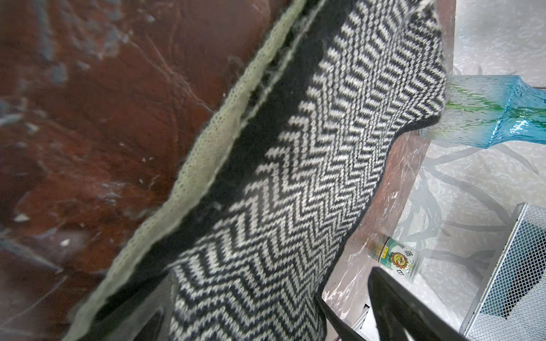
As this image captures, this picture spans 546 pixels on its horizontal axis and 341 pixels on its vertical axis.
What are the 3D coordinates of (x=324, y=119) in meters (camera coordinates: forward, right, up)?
(0.134, 0.037, 0.033)

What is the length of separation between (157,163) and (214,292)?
7.6cm

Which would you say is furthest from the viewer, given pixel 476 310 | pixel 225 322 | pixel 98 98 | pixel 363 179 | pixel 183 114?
pixel 476 310

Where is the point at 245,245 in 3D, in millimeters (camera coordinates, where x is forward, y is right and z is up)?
(122, -17, -45)

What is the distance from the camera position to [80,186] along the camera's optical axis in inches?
2.85

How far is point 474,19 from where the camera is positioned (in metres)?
0.392

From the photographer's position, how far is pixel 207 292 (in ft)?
0.354

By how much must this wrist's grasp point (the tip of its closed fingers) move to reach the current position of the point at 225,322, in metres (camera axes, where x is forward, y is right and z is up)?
(0.025, -0.029, -0.040)

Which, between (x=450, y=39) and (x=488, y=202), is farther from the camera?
(x=488, y=202)

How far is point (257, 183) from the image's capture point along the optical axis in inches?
4.69

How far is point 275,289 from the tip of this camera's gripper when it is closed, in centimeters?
6.5

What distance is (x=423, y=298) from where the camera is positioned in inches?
23.35

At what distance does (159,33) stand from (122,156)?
4.9cm

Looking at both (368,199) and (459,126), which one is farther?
(459,126)

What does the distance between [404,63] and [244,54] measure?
6.33 inches

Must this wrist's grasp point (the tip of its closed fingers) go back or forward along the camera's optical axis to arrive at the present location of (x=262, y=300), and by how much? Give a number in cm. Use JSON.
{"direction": "forward", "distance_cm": 4.4}

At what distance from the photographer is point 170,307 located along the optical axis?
9.0cm

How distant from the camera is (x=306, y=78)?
0.375 ft

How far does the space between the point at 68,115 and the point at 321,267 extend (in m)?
0.209

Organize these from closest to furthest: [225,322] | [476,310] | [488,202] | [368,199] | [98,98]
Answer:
[98,98]
[225,322]
[368,199]
[476,310]
[488,202]

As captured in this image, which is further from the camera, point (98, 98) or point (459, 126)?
point (459, 126)

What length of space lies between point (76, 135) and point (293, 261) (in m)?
0.153

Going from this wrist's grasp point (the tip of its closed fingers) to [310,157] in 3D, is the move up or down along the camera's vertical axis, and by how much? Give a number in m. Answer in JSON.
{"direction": "up", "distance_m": 0.059}

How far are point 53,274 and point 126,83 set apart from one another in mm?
75

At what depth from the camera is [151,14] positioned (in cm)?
7.2

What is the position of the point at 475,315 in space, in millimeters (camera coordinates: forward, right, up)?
(445, 477, -318)

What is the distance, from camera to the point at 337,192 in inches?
7.00
